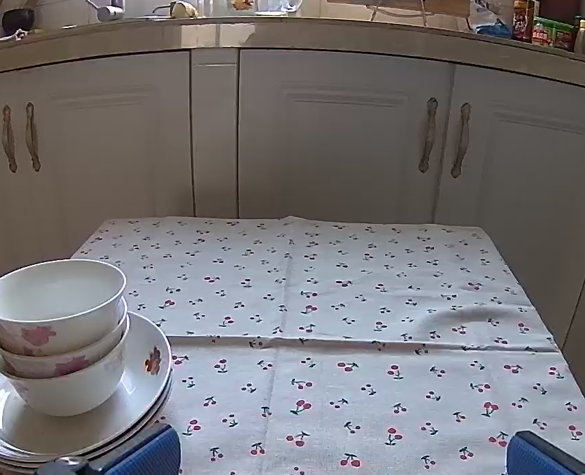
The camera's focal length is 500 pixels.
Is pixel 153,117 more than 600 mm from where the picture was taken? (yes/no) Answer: Yes
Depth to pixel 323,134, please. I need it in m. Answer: About 0.928 m
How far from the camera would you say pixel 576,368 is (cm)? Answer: About 101.3 cm
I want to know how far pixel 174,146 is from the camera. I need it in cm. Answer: About 94.7 cm
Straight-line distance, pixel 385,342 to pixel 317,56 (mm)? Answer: About 588 mm
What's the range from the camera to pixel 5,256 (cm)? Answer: About 105.7 cm
